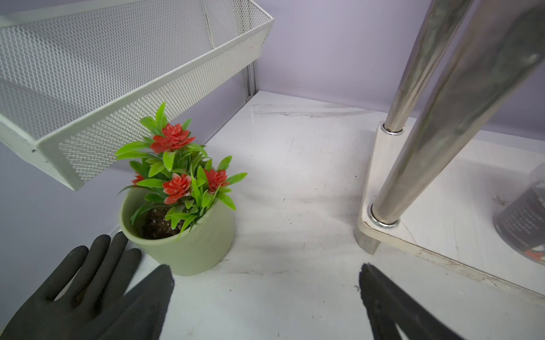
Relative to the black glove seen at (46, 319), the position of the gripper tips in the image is higher.
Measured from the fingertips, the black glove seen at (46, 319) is 25.0cm away.
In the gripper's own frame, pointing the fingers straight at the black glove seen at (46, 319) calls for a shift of 21.5cm left and 11.9cm down.
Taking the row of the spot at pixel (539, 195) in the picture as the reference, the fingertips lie below it.
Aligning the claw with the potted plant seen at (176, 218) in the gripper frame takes 7.7cm left and 2.2cm down.
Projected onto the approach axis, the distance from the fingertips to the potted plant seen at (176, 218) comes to 6.4cm.
